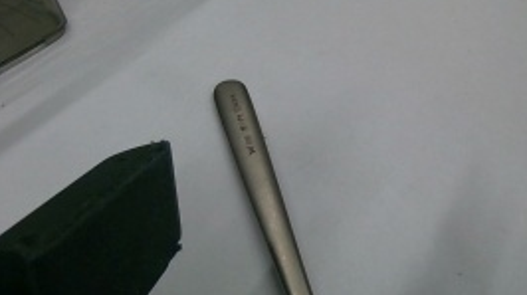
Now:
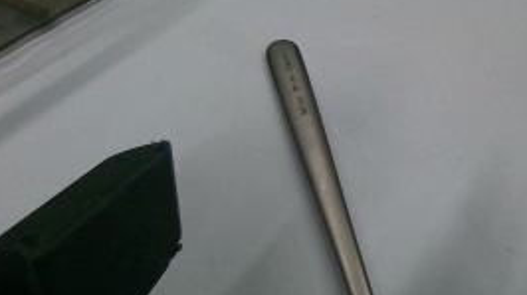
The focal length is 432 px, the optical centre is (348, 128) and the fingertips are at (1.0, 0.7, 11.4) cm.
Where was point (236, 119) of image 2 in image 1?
[184, 163]
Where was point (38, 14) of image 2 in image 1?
out of view
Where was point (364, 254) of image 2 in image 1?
[315, 291]
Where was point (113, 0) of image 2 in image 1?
[56, 48]
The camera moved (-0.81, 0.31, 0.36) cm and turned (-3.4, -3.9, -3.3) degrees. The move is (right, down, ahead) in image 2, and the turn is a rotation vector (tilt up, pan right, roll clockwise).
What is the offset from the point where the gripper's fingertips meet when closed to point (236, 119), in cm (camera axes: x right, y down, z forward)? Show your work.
In image 1: (184, 163)
Lens distortion: small
Without the rotation = (184, 163) rotated by (3.4, 3.9, 3.3) degrees = (216, 128)
Disparity in x = 216 - 236 = -20 px
Pixels from centre = 216 - 348 = -132 px
Depth = (focal length · move right - pixels from centre · move ahead) / disparity = (432 · (-0.81) - (-132) · 0.36) / (-20) = (-349.92 - (-47.52)) / (-20) = -302.4 / (-20) = 15.1 cm
Right of the camera = (x - centre x) · depth / focal length = (236 - 348) · 15.1 / 432 = -3.9 cm
Down from the camera = (y - centre y) · depth / focal length = (119 - 128) · 15.1 / 432 = -0.3 cm
Offset = (right, down, depth) - fingertips = (-3.9, -0.3, 15.1) - (1.0, 0.7, 11.4) = (-4.9, -1.0, 3.7) cm
Between the fingers? no
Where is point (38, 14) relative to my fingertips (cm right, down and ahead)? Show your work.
In image 1: out of view, so can't triangulate
Depth by eye ≈ 15.6 cm
Right of the camera = (x - centre x) · depth / focal length = (38 - 348) · 15.6 / 432 = -11.2 cm
Down from the camera = (y - centre y) · depth / focal length = (14 - 128) · 15.6 / 432 = -4.1 cm
Offset = (right, down, depth) - fingertips = (-11.2, -4.1, 15.6) - (1.0, 0.7, 11.4) = (-12.2, -4.8, 4.2) cm
Between the fingers? no
